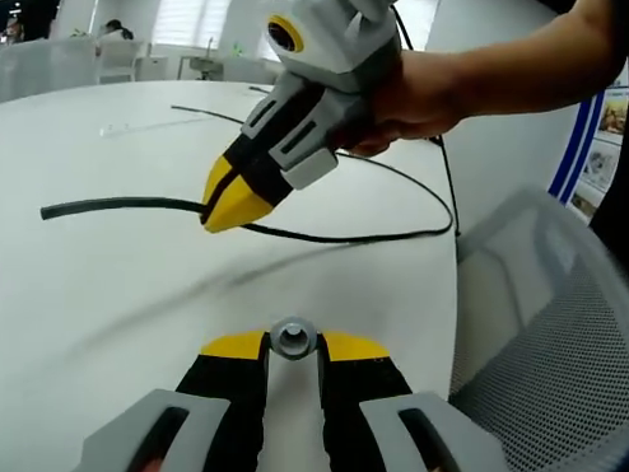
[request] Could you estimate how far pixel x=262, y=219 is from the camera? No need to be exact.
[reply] 29 cm
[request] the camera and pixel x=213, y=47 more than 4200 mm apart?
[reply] No
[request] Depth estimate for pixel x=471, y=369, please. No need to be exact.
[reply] 20 cm
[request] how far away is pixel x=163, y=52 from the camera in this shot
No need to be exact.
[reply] 309 cm
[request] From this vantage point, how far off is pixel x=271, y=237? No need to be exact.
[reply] 27 cm
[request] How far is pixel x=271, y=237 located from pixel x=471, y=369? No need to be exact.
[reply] 25 cm
